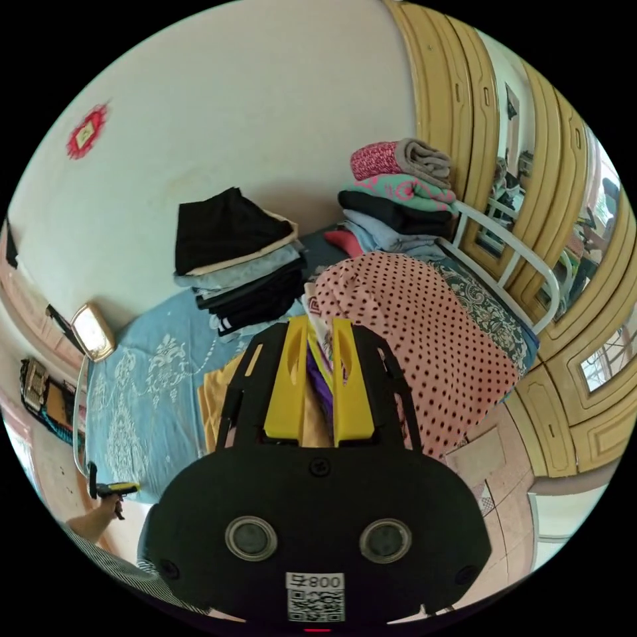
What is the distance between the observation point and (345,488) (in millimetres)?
40

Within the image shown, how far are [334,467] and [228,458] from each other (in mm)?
32

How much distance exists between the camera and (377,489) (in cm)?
3.9

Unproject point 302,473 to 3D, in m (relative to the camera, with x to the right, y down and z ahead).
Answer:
(-0.006, 0.042, 0.043)

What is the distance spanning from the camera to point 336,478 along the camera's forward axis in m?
0.043

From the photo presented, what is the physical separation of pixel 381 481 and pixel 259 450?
0.123ft

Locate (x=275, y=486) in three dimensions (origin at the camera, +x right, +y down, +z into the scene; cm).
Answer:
(-1.3, 4.4, 4.0)

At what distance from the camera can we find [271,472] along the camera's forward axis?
1.70 inches

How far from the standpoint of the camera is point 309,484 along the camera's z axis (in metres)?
0.041

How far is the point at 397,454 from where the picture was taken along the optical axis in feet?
0.155

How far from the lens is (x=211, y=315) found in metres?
0.778

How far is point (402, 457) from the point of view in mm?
47

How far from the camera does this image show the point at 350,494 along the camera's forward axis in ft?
0.128

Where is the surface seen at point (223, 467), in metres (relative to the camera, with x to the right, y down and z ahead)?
(-0.030, 0.042, 0.042)

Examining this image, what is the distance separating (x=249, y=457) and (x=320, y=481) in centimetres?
2.2
